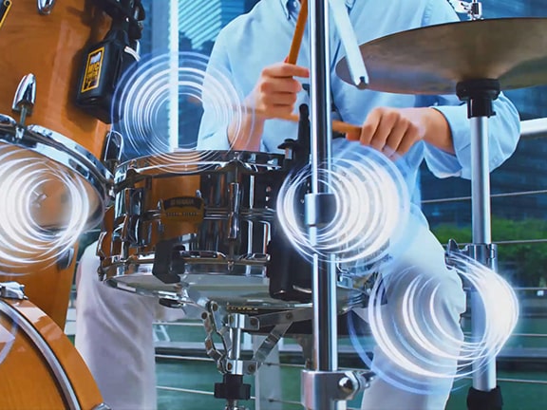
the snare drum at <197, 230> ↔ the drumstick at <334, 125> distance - 0.25 meters.
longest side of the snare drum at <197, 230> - 0.36 meters.
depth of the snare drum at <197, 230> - 1.32 meters.
